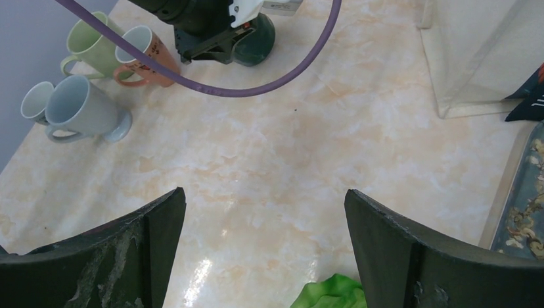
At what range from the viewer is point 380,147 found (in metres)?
0.35

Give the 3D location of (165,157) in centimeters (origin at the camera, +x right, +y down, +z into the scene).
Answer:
(-17.0, 0.6, 45.2)

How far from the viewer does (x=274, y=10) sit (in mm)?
291

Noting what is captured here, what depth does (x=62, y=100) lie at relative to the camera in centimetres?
44.6

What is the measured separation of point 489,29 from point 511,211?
18.0cm

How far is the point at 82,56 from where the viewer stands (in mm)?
474

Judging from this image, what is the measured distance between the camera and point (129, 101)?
522 millimetres

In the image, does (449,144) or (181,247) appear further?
(181,247)

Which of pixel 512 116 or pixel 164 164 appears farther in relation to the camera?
pixel 164 164

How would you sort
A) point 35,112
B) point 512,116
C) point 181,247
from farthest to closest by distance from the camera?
1. point 35,112
2. point 181,247
3. point 512,116

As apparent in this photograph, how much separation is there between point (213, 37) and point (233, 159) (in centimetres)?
17.1

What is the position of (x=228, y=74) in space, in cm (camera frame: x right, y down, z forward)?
(-7.1, -13.2, 47.0)

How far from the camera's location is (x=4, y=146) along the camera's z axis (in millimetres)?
599

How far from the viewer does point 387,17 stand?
0.41m

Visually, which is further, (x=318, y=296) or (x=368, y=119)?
(x=368, y=119)

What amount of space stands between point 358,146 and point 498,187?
154 millimetres

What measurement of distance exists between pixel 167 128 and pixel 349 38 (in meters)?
0.32

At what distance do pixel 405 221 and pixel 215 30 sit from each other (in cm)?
27.6

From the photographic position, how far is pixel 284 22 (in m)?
0.47

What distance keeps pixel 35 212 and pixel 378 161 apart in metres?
0.58

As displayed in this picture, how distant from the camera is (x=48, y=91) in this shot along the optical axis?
47.3 cm

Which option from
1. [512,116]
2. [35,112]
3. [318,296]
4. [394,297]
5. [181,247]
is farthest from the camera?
[35,112]

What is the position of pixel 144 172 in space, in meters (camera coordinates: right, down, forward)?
(-0.205, 0.029, 0.455)
